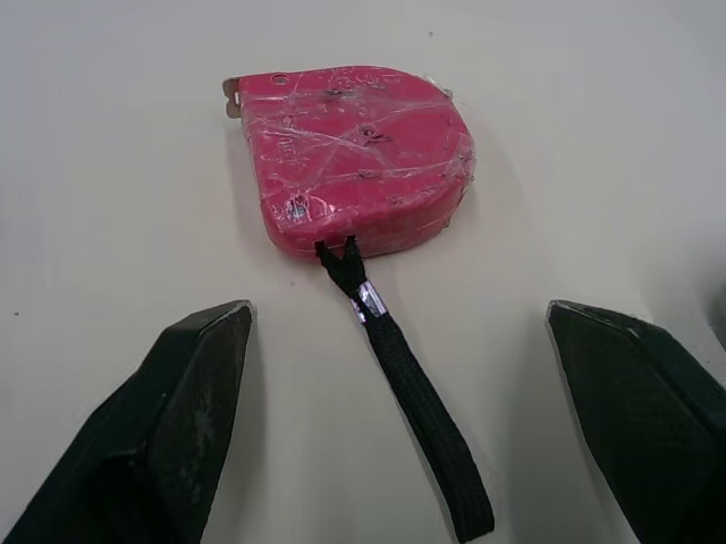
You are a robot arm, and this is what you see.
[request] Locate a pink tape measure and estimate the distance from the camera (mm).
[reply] column 352, row 153, 105mm
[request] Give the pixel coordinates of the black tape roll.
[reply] No black tape roll in this image.
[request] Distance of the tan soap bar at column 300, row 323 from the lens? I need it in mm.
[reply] Not in the image.
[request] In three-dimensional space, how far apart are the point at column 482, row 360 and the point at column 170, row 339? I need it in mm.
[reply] 63
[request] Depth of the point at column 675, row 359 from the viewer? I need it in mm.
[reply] 67
